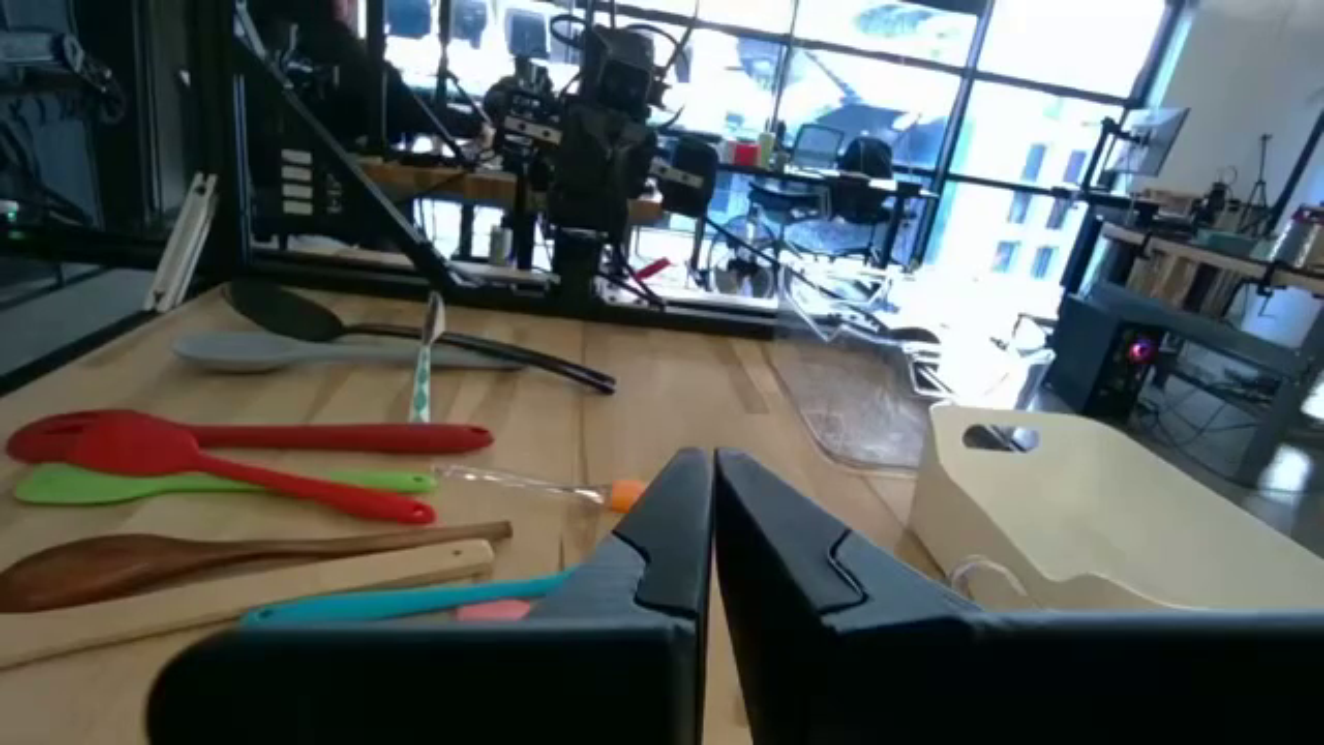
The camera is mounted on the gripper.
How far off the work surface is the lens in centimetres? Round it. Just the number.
24
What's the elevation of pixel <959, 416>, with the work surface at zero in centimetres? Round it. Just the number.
7
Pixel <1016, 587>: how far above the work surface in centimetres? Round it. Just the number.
4
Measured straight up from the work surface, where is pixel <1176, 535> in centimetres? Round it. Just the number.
5
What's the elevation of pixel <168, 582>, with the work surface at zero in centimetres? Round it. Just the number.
0
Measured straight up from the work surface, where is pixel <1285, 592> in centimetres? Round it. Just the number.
6
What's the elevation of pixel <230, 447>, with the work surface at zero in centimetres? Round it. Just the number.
0
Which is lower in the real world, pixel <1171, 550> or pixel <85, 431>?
pixel <85, 431>
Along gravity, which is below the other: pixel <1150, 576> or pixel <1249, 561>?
pixel <1150, 576>
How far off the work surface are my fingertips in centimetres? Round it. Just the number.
18
